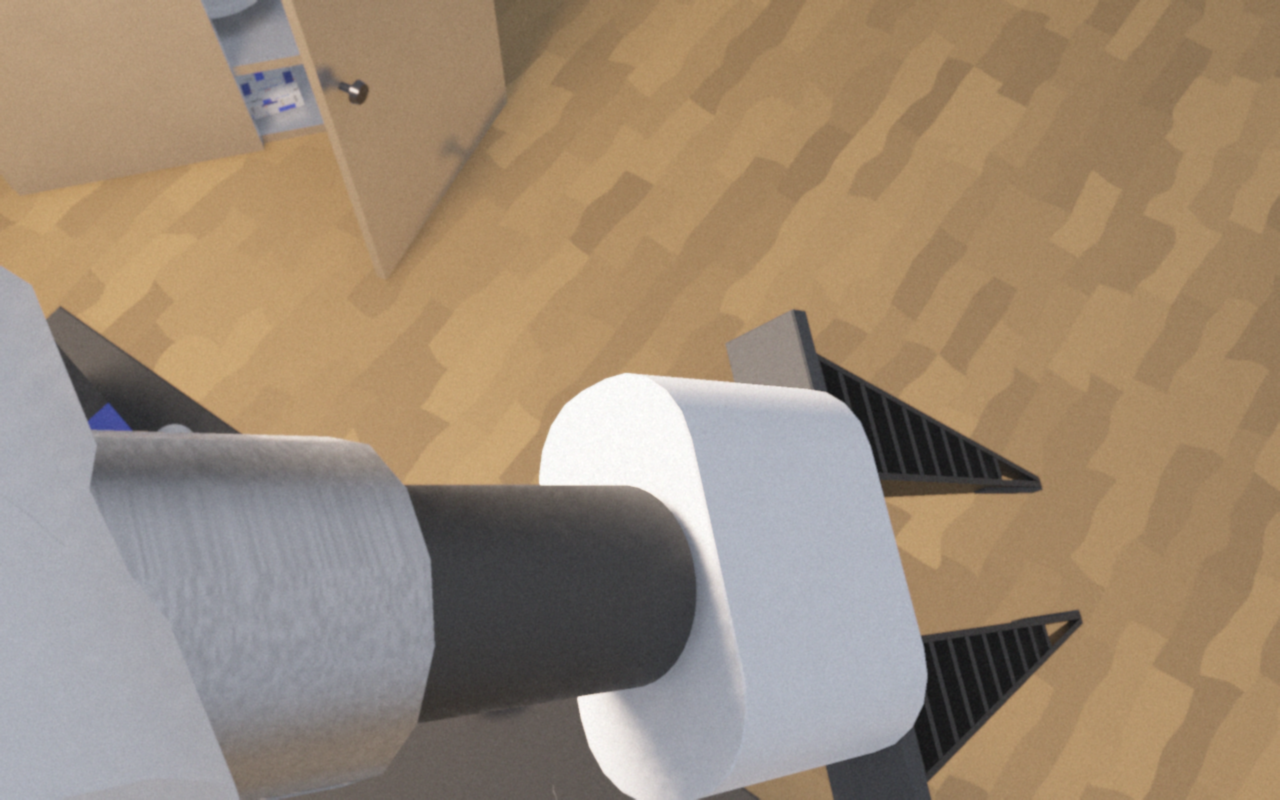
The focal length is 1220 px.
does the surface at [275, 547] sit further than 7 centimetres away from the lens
Yep.

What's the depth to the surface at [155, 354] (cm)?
161

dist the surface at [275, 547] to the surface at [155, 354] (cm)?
156

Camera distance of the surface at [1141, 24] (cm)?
187

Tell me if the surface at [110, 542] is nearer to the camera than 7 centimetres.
Nope.

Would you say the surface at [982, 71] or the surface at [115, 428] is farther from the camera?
surface at [982, 71]

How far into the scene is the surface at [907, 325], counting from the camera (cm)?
163

